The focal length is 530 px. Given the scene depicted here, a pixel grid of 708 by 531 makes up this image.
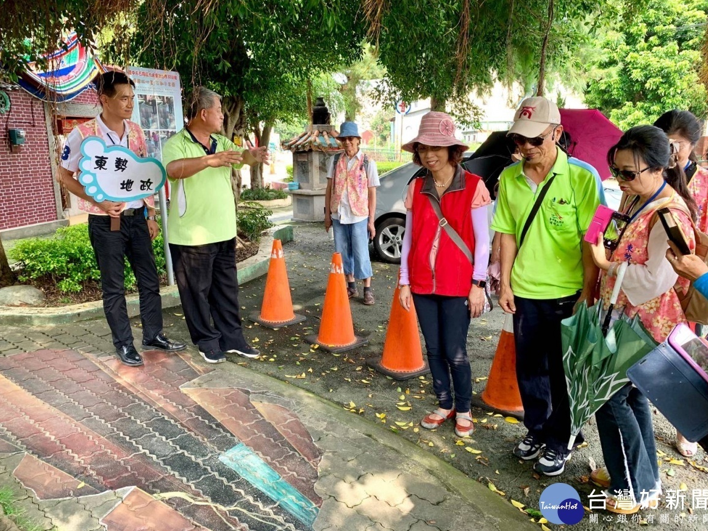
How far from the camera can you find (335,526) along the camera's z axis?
2527mm

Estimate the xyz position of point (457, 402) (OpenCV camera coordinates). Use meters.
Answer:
(0.67, 0.89, 3.42)

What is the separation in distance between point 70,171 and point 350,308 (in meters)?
3.15

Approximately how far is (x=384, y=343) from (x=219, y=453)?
192 centimetres

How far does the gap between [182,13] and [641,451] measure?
558cm

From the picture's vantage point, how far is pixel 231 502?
8.79ft

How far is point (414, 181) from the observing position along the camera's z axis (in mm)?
3288

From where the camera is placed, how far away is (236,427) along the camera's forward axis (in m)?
3.38

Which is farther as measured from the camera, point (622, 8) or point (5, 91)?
point (5, 91)

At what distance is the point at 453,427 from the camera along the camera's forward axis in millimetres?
3481

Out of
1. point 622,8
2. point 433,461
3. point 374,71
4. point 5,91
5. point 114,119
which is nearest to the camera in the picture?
point 433,461

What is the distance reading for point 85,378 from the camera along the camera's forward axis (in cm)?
401

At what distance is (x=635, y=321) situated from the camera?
2.32m

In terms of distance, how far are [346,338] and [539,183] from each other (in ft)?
8.47

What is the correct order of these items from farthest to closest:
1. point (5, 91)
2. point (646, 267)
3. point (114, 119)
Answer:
1. point (5, 91)
2. point (114, 119)
3. point (646, 267)

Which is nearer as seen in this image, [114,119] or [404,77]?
[114,119]

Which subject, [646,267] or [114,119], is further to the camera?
[114,119]

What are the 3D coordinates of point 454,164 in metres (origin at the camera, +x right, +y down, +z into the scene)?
(0.60, -0.60, 3.13)

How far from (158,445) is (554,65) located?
375 inches

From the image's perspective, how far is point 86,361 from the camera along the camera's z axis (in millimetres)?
4320

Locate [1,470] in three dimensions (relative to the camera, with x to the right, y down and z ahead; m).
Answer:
(-1.91, 1.11, 2.88)

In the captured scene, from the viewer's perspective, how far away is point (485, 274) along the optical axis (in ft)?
10.1

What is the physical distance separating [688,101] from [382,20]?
1807 cm
